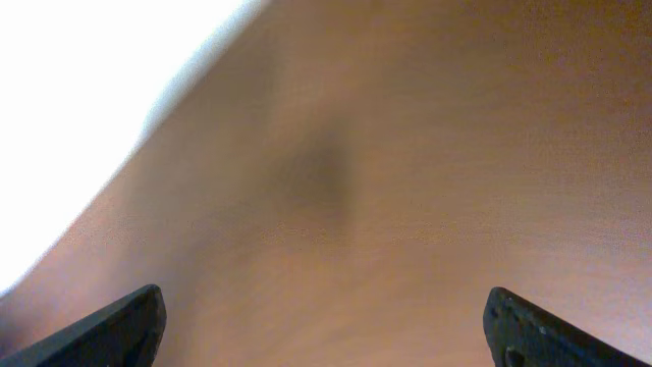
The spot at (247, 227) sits 30.4 cm from the camera.
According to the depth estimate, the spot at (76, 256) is 41.2 cm from the camera.
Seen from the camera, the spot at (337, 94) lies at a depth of 28.1 cm.
